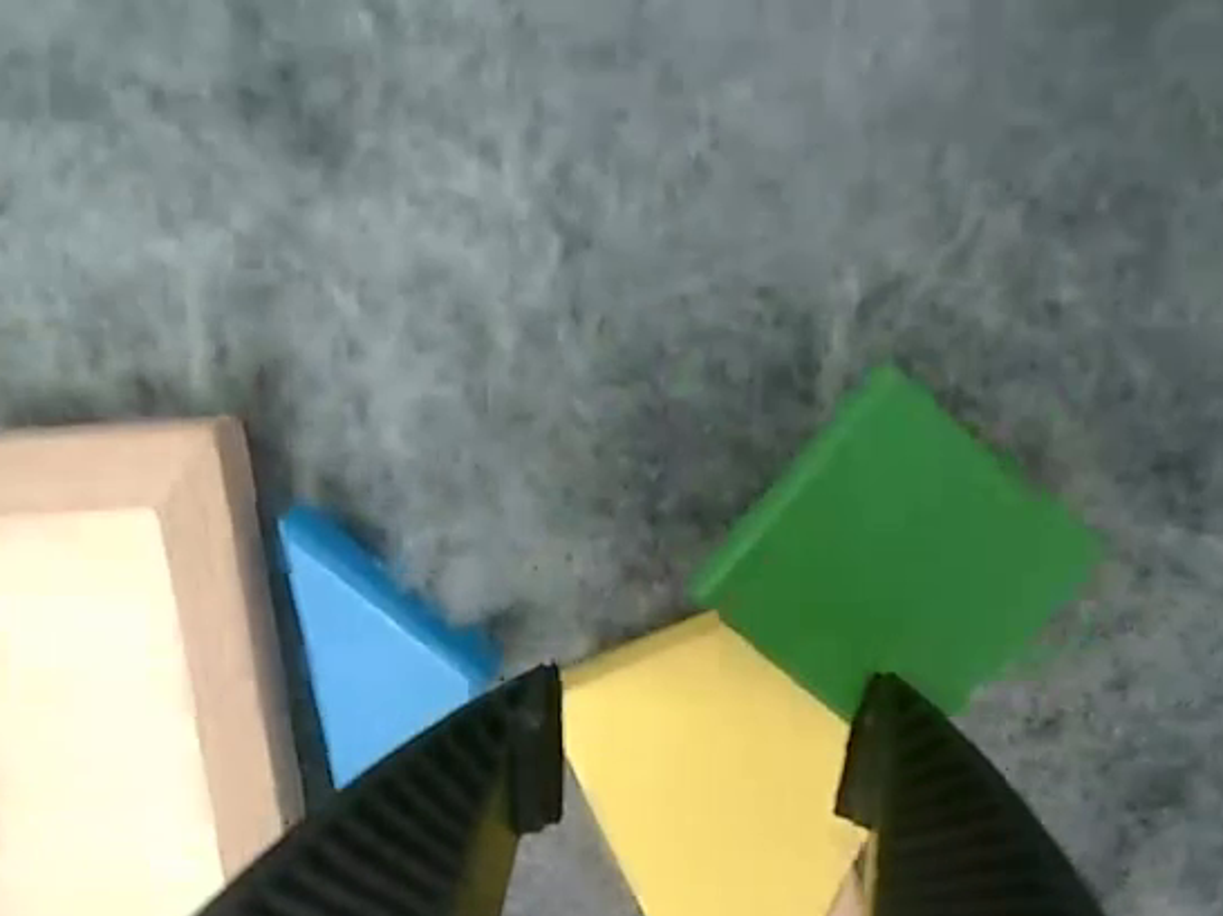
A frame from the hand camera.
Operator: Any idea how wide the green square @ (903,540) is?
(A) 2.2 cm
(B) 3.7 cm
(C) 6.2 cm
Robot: B
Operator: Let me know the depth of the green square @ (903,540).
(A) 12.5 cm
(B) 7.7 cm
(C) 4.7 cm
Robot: A
